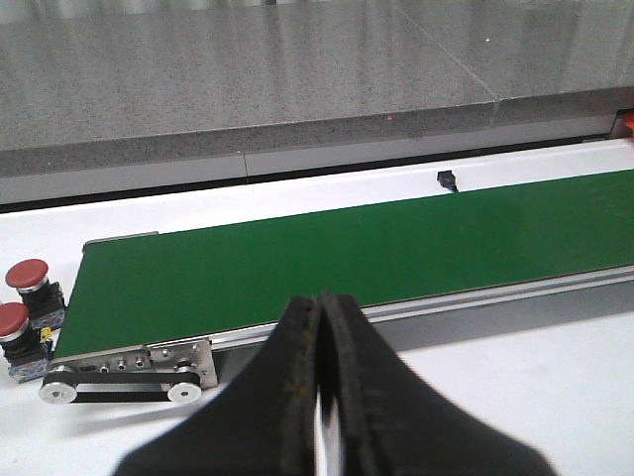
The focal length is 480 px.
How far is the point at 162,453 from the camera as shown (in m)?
0.06

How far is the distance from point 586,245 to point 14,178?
0.71 meters

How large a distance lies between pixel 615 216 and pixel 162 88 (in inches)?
25.56

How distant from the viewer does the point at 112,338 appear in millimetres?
418

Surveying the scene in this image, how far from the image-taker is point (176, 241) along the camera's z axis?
0.52 metres

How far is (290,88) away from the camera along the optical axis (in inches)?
29.83

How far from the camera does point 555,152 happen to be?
30.07 inches

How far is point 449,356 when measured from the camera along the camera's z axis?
0.47 metres

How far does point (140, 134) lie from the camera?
0.65 m

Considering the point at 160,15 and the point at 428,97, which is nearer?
the point at 428,97

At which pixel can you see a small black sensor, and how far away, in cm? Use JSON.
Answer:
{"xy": [446, 178], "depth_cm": 69.5}

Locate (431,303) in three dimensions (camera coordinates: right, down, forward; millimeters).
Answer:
(104, 80, 443)

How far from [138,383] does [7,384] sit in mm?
164

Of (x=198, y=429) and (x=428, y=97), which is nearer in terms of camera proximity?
(x=198, y=429)

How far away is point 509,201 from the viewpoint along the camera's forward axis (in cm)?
54.7

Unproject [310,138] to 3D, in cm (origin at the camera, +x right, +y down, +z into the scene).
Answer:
(-1.0, -11.0, 69.0)

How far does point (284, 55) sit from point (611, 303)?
648 millimetres

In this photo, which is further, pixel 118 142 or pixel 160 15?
pixel 160 15
